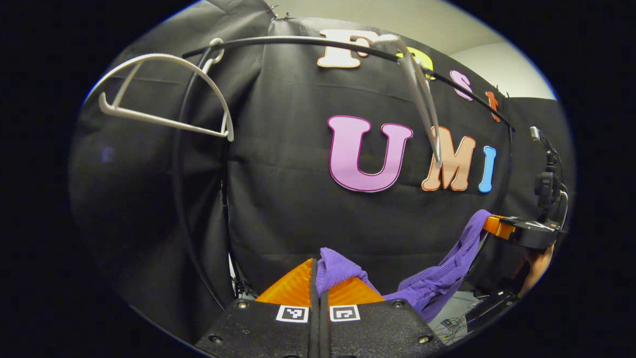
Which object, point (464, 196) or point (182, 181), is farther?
point (464, 196)

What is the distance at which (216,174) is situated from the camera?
1.528ft

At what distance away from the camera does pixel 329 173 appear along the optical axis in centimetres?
57.8

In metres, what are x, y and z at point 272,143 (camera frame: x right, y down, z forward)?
(-0.148, -0.130, 0.536)

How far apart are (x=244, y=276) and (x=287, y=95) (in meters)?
0.811

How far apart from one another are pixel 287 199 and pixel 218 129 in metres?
0.330

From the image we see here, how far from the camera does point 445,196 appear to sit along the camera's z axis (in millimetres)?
600

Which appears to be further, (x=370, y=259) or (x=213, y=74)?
(x=370, y=259)

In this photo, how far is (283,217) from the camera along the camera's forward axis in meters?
0.559

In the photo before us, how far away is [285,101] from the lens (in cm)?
53.5

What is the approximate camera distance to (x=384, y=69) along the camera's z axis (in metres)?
0.517

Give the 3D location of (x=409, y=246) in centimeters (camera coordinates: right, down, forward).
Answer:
(39.6, 33.4, 61.8)

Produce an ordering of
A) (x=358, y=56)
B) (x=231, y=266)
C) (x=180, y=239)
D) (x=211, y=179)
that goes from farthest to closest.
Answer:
(x=231, y=266) > (x=358, y=56) > (x=211, y=179) > (x=180, y=239)

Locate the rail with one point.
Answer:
[298, 39]

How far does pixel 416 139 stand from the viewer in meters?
0.549

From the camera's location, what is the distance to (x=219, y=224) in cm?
50.2

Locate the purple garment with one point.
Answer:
[438, 278]

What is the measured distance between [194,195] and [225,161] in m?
0.176

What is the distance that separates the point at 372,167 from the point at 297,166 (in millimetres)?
258
